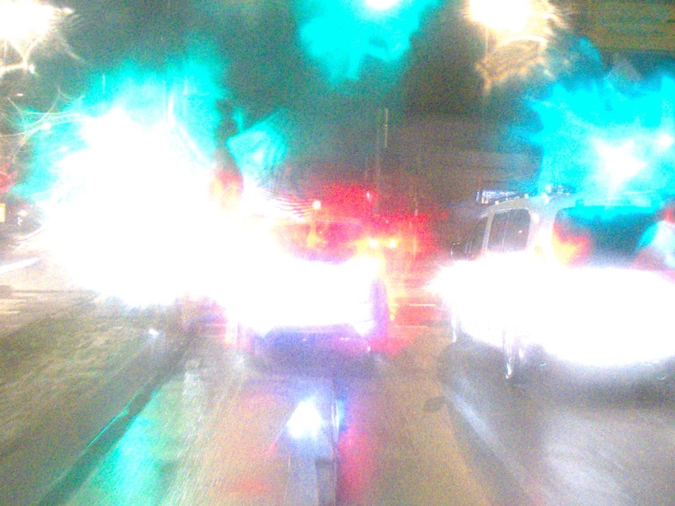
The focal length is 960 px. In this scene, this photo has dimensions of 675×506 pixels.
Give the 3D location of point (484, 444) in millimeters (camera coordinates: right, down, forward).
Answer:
(1055, 1302, 6874)

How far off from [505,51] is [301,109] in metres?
42.3

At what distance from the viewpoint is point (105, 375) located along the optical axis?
28.6ft

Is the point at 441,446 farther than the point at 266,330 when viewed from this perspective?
No

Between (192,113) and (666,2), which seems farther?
(192,113)

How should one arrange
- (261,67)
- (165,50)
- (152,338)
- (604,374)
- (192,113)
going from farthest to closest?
(261,67) > (192,113) > (165,50) > (152,338) > (604,374)

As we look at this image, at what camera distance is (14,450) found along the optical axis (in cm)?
586

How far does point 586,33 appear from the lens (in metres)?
16.6

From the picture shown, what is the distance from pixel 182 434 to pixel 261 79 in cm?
5269

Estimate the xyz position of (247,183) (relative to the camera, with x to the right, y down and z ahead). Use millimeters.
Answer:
(-6454, -4778, 68905)

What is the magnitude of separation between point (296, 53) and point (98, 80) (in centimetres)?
2536

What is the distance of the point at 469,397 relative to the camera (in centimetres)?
857

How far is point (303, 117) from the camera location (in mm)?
59128

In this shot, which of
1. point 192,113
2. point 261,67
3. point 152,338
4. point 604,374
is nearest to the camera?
point 604,374

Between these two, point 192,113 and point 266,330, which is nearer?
point 266,330

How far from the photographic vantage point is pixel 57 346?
10.5m

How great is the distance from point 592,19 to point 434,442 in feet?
37.7

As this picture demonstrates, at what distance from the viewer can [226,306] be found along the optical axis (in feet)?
33.6

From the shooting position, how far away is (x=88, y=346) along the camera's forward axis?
10706 mm

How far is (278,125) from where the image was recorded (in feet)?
182

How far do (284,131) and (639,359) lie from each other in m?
48.2

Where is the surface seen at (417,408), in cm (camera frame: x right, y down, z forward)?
(69, 126, 821)

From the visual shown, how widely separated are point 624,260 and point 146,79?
33.0ft
